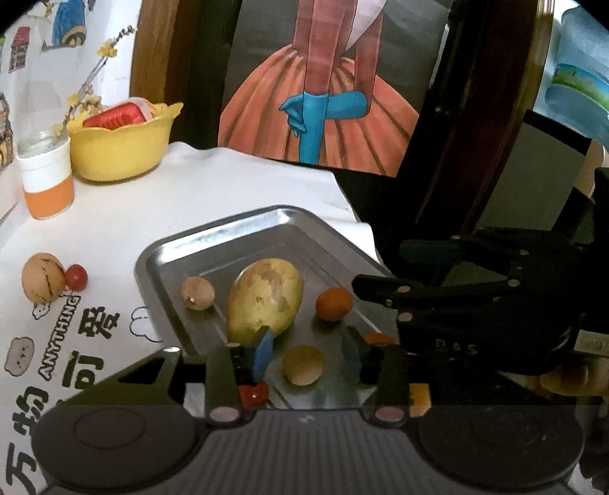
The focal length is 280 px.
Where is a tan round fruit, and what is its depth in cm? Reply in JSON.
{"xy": [303, 361], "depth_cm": 18.0}
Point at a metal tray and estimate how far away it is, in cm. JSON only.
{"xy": [214, 251], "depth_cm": 27.5}
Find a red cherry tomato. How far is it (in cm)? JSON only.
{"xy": [77, 277], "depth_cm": 18.5}
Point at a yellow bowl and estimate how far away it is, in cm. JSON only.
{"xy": [102, 155], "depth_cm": 29.0}
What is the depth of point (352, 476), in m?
0.04
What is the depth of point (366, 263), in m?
0.28
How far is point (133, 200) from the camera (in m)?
0.32
